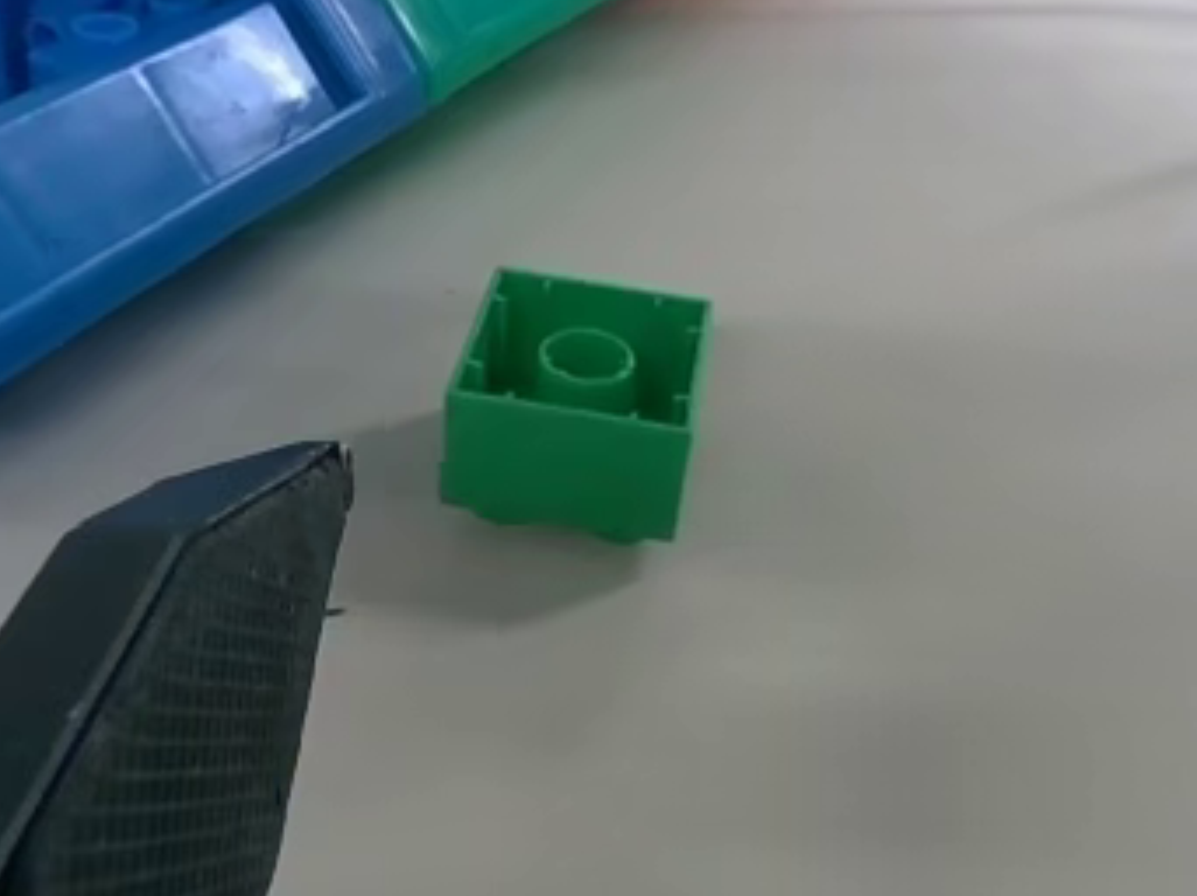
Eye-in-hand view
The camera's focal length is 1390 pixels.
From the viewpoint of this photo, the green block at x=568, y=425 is 18 centimeters away.
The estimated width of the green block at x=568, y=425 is 3 centimeters.
